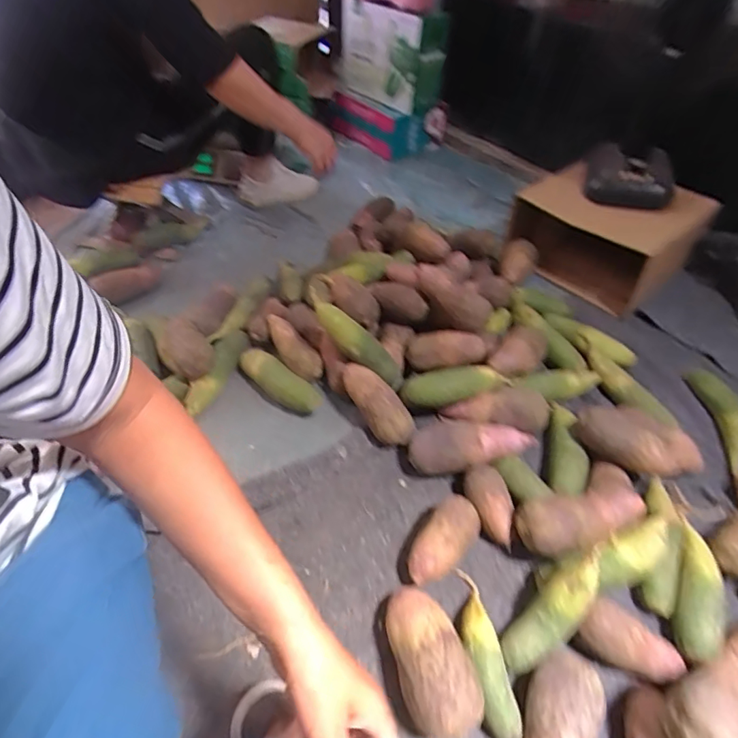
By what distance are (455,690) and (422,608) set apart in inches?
3.62

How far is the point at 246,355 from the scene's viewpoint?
0.918m

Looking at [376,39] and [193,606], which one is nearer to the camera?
[193,606]

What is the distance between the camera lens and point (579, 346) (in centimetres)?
99.5

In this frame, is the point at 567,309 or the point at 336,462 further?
the point at 567,309

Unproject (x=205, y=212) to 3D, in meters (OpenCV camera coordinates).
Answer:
(-0.466, -0.449, 1.352)

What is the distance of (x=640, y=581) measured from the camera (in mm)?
644

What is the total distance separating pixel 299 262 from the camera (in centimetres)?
119.8

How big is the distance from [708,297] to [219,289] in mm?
1235

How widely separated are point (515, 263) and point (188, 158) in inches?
30.54

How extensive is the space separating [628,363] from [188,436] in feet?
2.977

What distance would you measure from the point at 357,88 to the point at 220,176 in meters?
0.674

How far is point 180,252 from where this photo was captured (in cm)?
119.2

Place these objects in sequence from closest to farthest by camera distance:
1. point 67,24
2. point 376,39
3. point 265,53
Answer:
point 67,24 → point 265,53 → point 376,39

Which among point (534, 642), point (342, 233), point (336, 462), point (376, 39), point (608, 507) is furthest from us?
point (376, 39)

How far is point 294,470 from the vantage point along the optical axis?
2.517 ft

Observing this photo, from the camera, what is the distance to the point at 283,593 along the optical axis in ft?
1.089

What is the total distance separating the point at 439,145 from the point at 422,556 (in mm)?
1617

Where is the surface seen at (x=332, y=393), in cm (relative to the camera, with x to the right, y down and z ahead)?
(-6.9, 4.7, 90.2)

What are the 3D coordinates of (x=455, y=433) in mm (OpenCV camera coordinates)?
(138, 102, 750)

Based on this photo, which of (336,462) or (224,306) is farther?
(224,306)

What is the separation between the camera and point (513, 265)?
1.157 metres

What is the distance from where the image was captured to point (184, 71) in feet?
2.943
